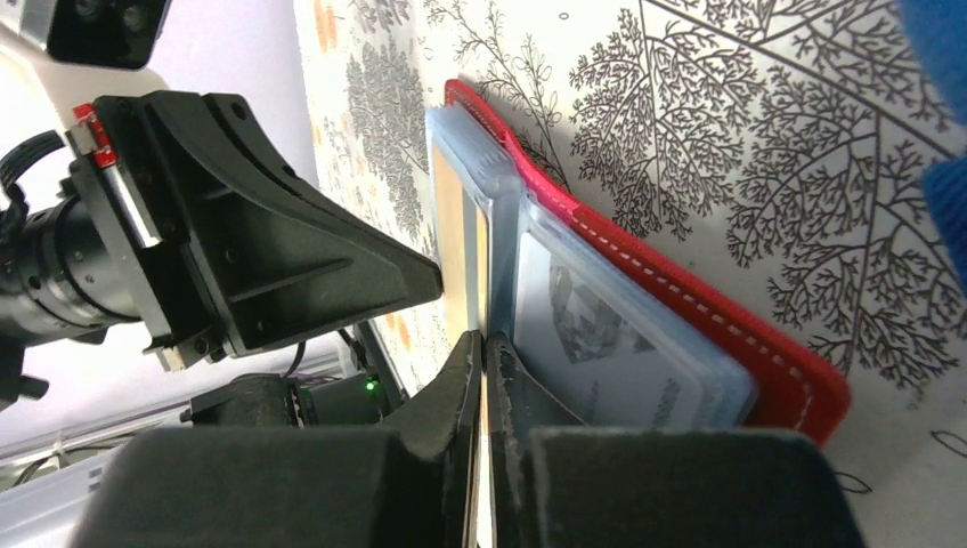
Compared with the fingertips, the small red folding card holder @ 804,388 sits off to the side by 5.1 centimetres to the right.
